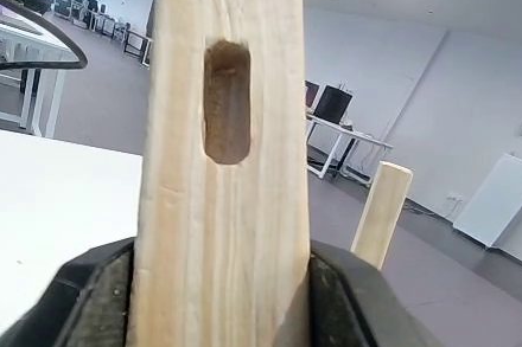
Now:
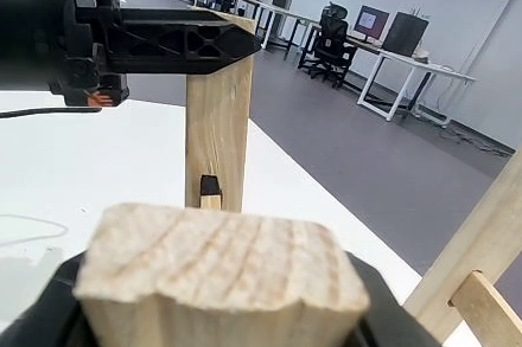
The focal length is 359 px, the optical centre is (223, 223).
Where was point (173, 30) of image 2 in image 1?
moved
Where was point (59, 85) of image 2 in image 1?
moved
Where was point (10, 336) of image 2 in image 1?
on the gripper
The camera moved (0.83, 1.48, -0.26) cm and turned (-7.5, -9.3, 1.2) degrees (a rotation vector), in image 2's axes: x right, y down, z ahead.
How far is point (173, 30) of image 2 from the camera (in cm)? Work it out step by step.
Match in image 1: it moved, so can't triangulate
Estimated depth ~ 16.9 cm
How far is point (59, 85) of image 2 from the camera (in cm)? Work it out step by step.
Match in image 1: it moved, so can't triangulate
Estimated depth ~ 17.9 cm
